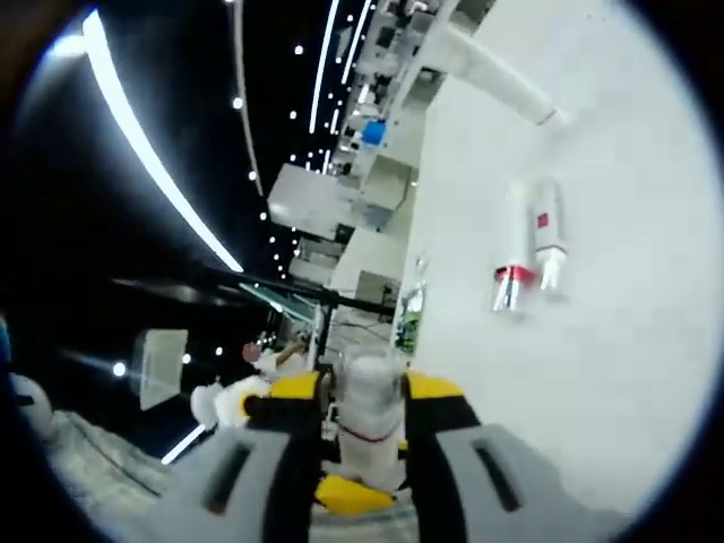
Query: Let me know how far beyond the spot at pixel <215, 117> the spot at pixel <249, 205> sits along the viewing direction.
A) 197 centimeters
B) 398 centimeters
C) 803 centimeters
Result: A
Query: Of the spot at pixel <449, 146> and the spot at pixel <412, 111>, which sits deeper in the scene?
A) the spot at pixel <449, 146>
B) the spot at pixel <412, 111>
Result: B
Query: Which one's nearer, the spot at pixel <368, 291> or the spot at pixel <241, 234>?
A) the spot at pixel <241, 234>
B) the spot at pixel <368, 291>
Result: B
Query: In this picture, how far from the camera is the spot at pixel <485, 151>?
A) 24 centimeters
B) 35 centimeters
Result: B
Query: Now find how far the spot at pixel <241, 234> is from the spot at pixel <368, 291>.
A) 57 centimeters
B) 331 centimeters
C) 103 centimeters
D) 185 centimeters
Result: B
